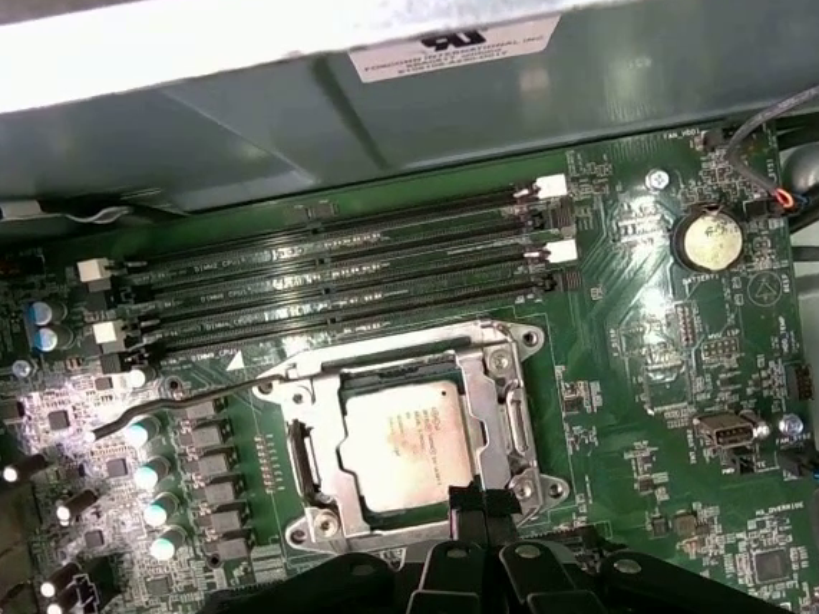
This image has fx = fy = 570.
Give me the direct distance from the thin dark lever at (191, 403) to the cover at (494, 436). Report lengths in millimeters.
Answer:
Close to 99 mm.
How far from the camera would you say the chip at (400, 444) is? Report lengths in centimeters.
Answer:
It's roughly 19.3 cm from the lens.
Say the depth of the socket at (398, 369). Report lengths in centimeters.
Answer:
About 19.6 cm from the camera.
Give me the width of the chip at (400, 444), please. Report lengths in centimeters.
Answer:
Probably around 4.4 cm.
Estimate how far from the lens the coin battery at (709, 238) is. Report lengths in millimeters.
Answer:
Maybe 191 mm.
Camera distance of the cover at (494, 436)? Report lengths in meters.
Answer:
0.194 m from the camera.
